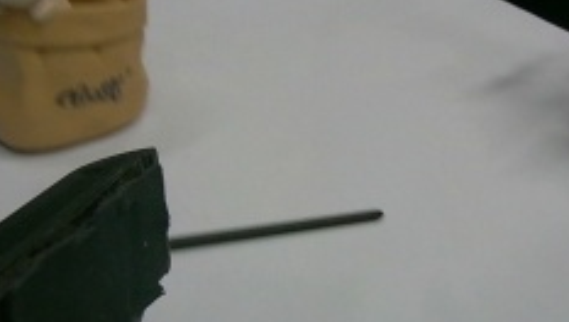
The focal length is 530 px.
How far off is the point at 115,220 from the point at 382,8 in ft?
1.630

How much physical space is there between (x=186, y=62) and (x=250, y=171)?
0.117 meters

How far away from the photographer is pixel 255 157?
0.315m

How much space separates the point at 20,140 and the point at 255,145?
117 millimetres

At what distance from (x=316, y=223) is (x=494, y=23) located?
40.9cm

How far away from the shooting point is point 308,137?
0.338 m

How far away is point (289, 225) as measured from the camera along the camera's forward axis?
27.3cm

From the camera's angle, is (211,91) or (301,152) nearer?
(301,152)

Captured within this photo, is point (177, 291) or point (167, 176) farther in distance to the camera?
point (167, 176)

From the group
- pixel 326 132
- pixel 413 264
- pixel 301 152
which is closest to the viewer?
pixel 413 264

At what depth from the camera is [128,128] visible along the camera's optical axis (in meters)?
0.315

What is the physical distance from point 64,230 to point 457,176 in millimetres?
298

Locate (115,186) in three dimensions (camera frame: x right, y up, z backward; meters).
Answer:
(-0.023, -0.004, -0.081)

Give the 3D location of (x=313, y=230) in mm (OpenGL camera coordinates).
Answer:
(16, -36, -276)

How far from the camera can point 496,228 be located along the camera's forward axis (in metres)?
0.301

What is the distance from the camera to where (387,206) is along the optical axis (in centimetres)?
30.0

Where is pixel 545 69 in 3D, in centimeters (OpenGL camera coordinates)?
(26.2, 9.3, -49.7)

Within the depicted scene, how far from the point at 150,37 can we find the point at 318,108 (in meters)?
0.132

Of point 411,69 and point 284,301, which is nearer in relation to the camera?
point 284,301

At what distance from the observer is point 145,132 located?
1.033ft

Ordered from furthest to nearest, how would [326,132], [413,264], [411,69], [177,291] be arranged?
[411,69]
[326,132]
[413,264]
[177,291]

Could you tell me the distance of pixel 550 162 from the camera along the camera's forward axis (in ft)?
1.206

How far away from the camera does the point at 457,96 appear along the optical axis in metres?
0.416
